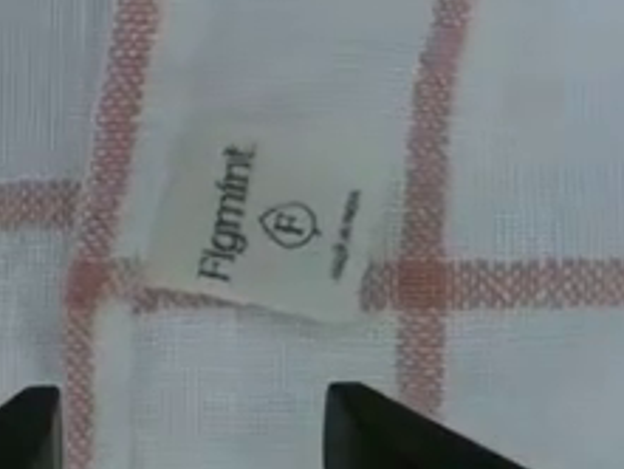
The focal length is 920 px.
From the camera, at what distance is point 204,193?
13.3 centimetres

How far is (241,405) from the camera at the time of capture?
0.136 metres

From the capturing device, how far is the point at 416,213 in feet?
0.468

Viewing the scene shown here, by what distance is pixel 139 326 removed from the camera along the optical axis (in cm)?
13.1

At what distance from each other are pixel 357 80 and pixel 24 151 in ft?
0.163

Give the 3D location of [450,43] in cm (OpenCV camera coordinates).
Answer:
(1.9, -2.8, 14.3)

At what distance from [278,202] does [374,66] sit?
0.080 feet

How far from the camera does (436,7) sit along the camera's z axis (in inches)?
5.60

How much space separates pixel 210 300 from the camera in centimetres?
13.4

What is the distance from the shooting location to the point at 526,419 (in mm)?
148

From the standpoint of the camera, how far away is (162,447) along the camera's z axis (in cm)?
13.2

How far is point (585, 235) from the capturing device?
0.149 m

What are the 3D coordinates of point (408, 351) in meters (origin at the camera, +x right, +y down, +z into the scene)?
(0.014, 0.018, 0.143)

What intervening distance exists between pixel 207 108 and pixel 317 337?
3.8 cm

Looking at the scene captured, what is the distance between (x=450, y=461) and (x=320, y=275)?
55 mm

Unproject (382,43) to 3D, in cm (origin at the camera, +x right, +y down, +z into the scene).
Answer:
(0.9, -2.8, 14.0)

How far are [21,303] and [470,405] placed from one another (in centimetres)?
6.9

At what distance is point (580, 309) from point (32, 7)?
0.093m
